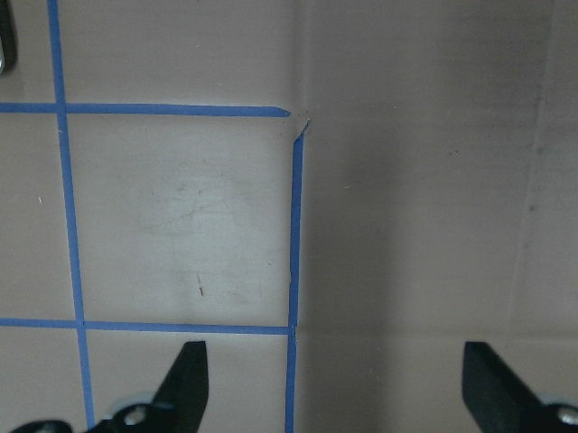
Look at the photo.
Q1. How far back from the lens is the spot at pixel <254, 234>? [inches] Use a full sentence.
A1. From where the picture was taken, the spot at pixel <254, 234> is about 17.5 inches away.

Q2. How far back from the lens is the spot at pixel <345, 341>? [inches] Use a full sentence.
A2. Relative to the camera, the spot at pixel <345, 341> sits at a depth of 18.4 inches.

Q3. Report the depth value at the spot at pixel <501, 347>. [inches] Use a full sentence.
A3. From where the picture was taken, the spot at pixel <501, 347> is about 18.4 inches away.

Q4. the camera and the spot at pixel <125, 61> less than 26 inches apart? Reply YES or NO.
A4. YES

